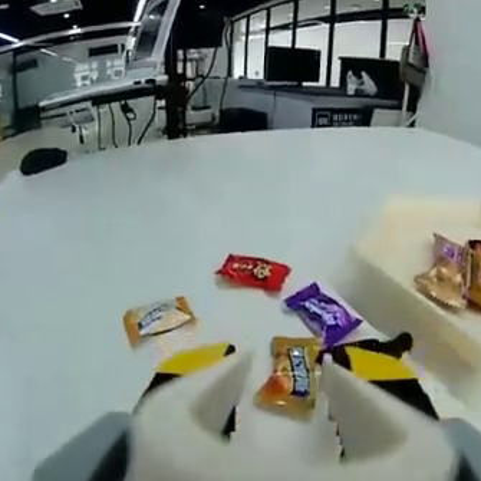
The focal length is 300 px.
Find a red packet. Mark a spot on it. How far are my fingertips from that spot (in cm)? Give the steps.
Where the fingertips would meet: pixel (307, 333), depth ~ 12.8 cm
Red packet: pixel (253, 270), depth ~ 19.8 cm
Forward = object depth - fingertip depth = 19.8 - 12.8 = 7.0 cm
Right of the fingertips ~ -3.1 cm
Down from the fingertips ~ -1.5 cm
Distance = sqrt(forward**2 + right**2 + down**2) = sqrt(7.0**2 + (-3.1)**2 + (-1.5)**2) = 7.8 cm
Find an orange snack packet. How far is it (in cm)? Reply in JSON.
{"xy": [290, 374], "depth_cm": 12.7}
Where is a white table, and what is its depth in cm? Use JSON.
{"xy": [94, 264], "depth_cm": 20.0}
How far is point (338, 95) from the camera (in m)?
2.056
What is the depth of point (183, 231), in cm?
25.6
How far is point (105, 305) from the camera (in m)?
0.166
